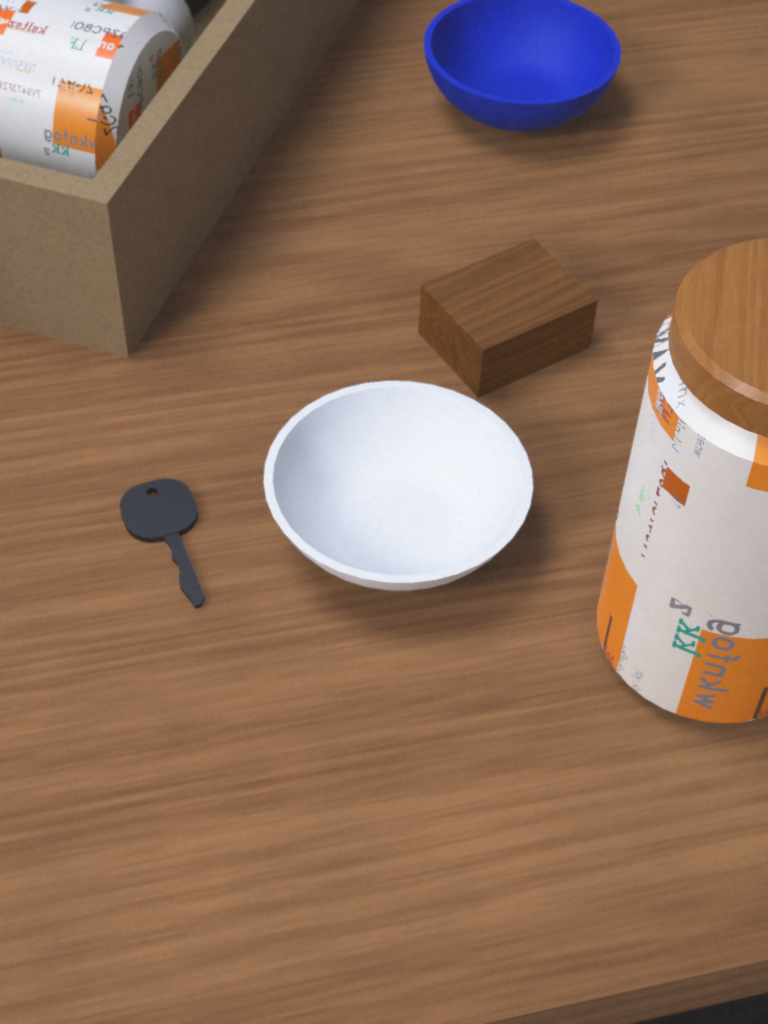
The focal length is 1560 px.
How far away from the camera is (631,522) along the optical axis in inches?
18.26

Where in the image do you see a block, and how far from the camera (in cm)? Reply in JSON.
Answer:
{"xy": [506, 317], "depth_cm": 58.7}

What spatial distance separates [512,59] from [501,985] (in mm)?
451

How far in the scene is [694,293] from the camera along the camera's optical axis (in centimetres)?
41.7

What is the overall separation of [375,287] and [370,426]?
3.69 inches

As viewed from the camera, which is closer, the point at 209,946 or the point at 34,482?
the point at 209,946

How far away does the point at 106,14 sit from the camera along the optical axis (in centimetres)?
60.5

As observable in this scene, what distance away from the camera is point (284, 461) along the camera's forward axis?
21.24 inches

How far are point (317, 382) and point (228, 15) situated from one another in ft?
0.512

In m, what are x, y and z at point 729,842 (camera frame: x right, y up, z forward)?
(0.105, -0.101, 0.474)

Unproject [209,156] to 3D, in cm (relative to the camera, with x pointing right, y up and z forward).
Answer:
(-7.1, 14.4, 63.0)

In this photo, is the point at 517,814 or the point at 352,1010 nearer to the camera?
the point at 352,1010

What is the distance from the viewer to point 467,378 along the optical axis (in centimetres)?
59.5

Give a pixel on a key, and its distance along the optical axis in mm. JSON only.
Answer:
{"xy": [164, 524], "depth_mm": 546}

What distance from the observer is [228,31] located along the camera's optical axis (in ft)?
2.024

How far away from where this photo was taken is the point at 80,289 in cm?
58.3

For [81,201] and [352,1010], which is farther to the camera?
[81,201]

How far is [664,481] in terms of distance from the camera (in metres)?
0.435

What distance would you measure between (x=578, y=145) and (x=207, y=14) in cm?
19.6
